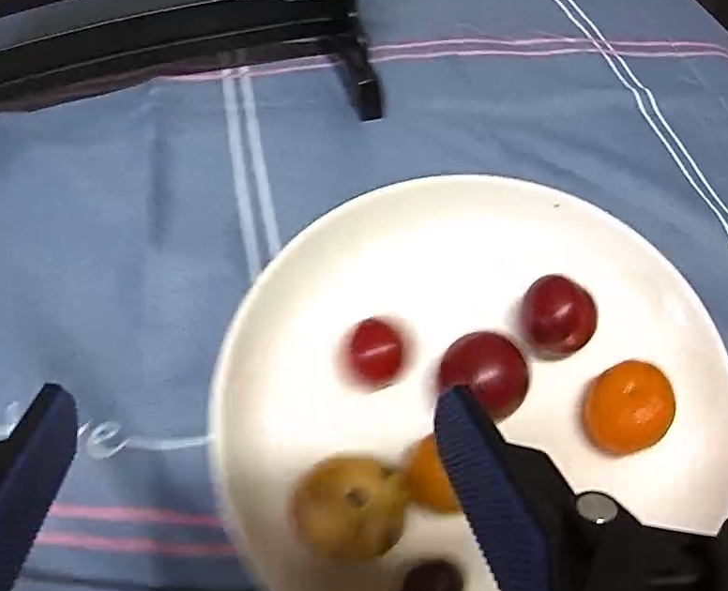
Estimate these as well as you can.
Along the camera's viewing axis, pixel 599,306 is 0.30 metres out.
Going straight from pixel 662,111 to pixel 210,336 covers 0.37 metres.
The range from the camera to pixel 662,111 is 0.39 metres.
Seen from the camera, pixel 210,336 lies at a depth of 0.28 metres.
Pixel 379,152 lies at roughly 0.37 metres from the camera.
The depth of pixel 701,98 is 0.41 metres.
